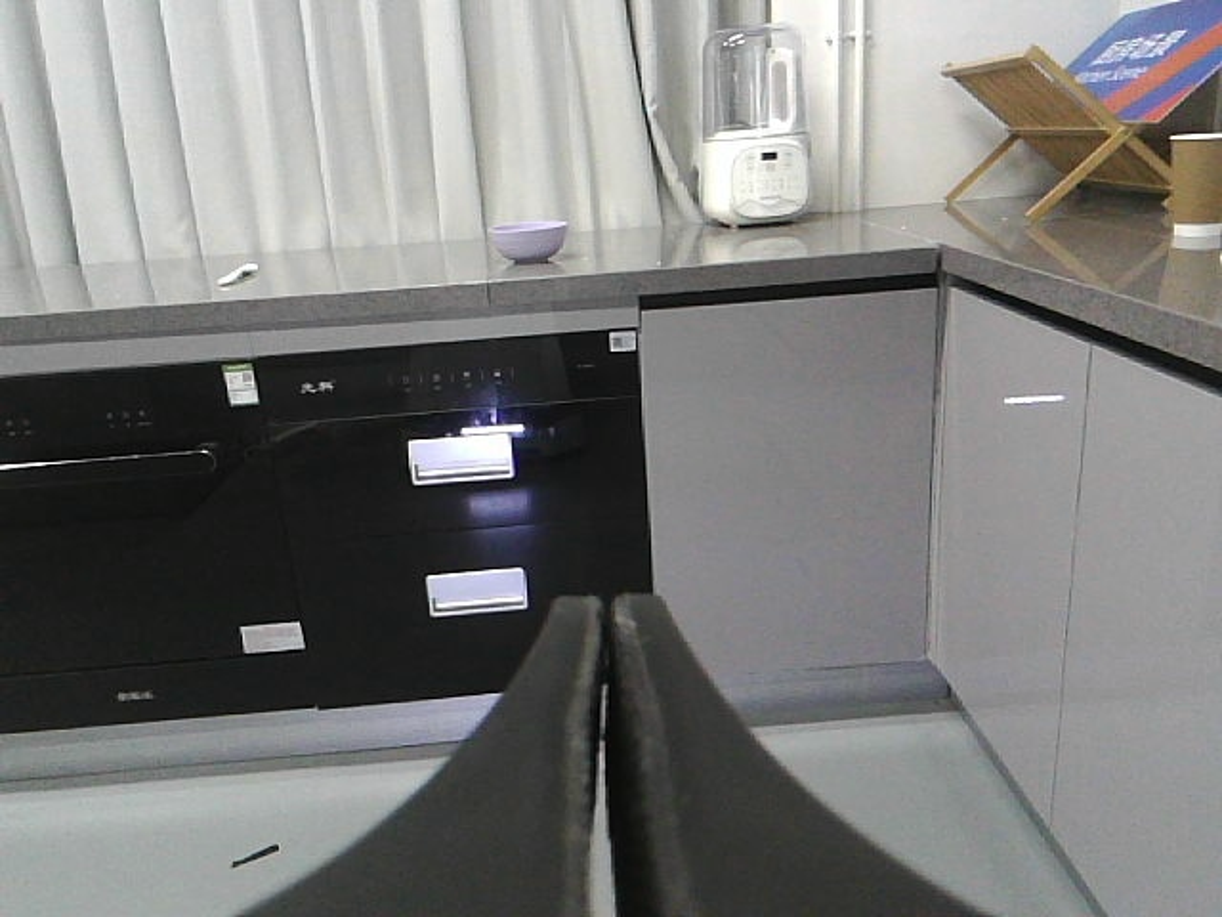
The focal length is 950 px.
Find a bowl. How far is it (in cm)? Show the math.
Location: (529, 241)
Edge pixels: (494, 245), (564, 240)
Span in the image = √((564 - 494)² + (245 - 240)²) = 70 px
Actual span ≈ 11.5 cm
Distance from the camera = focal length · actual span / span in the image = 950 · 11.5 / 70 = 156.1 cm
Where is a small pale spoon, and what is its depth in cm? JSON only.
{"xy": [239, 274], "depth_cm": 163.9}
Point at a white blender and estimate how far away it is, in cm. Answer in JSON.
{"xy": [755, 130], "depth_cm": 181.6}
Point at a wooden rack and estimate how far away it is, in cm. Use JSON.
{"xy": [1041, 106], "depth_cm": 165.9}
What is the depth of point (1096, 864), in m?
1.11
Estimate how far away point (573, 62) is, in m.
1.96
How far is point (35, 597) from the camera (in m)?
1.55
